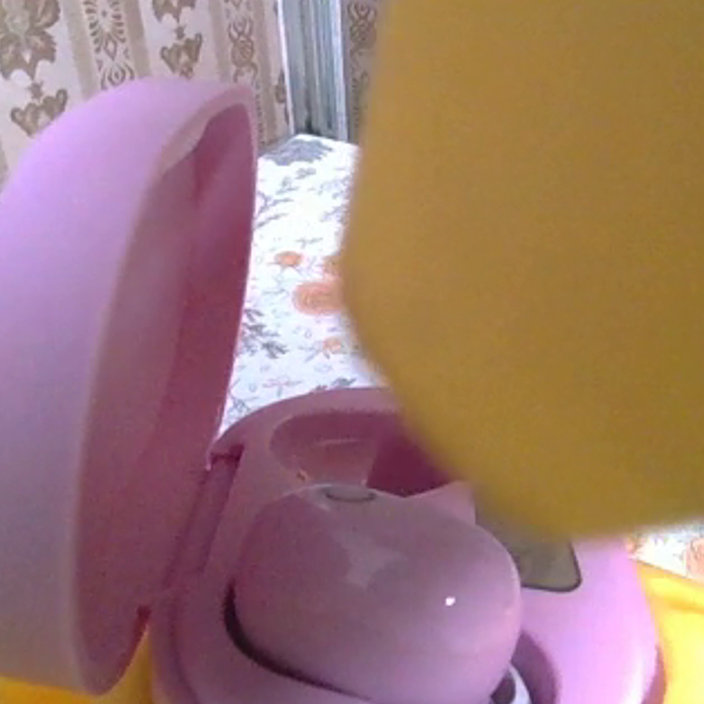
In image pixels, stepping by dx = x of the lid near x=99, y=315 minus x of the seated earbud near x=373, y=595 moves you which way, right or left?
=> left
Which of the two gets the smaller horizontal pixel coordinate, the lid near x=99, y=315 or the seated earbud near x=373, y=595?
=> the lid
Suppose you tipped the photo onto its side so its top edge faced right. Which of the seated earbud near x=373, y=595 or the lid near x=99, y=315 would sit nearer the right edge?
=> the lid
